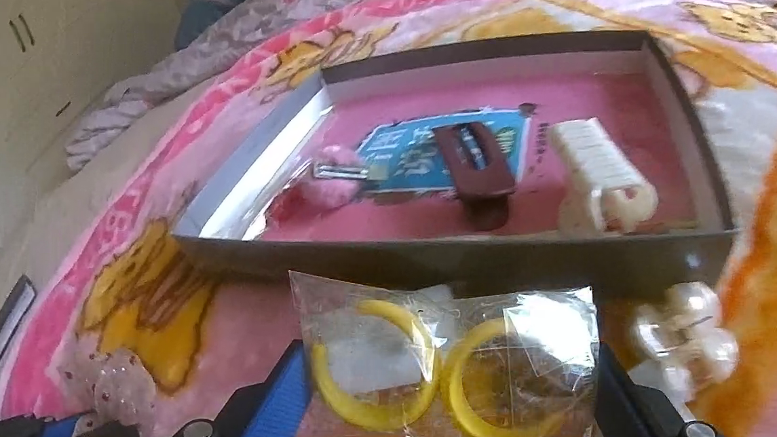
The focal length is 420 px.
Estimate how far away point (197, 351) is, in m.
0.204
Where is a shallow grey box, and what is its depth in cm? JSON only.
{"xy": [452, 253], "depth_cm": 16.3}
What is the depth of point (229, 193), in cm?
27.3
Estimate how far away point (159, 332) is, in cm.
22.0
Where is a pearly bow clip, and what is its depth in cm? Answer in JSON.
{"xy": [683, 338], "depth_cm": 12.8}
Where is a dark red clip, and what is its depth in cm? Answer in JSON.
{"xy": [480, 175], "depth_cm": 20.4}
